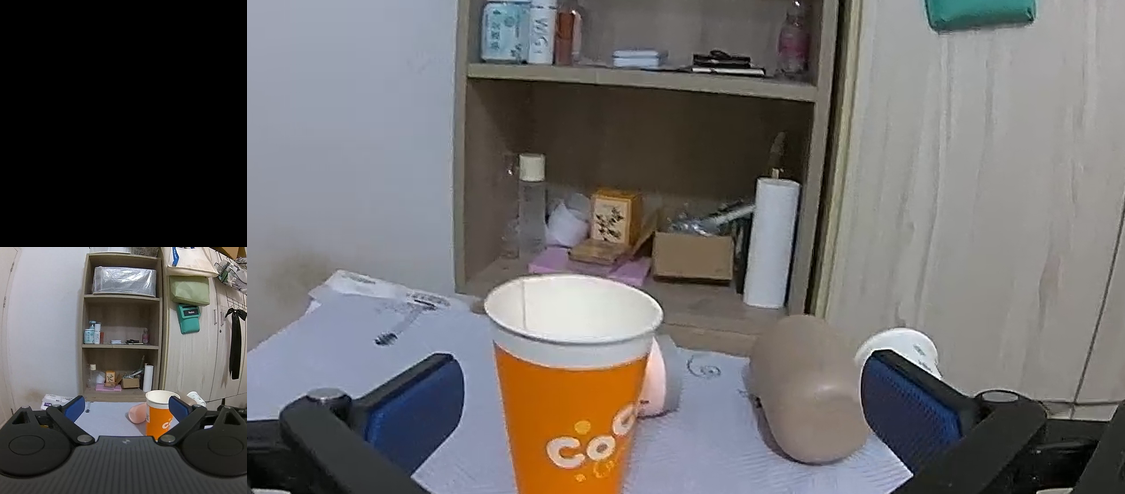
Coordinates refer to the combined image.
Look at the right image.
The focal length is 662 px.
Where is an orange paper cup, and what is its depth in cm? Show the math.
Position in the image: (574, 409)
Endpoints: (502, 413), (646, 389)
Span in pixels = sqrt((646 - 502)**2 + (413 - 389)**2) = 146 px
Real span ~ 7.7 cm
Depth = focal length * real span / span in pixels = 662 * 7.7 / 146 = 34.9 cm
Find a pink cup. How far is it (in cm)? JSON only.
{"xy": [666, 378], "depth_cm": 45.9}
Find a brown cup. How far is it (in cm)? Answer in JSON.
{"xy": [805, 399], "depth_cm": 41.5}
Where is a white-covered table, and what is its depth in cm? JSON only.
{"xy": [713, 474], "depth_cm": 41.3}
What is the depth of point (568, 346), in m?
0.306
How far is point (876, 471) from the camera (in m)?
0.421
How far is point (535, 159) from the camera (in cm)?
101.3
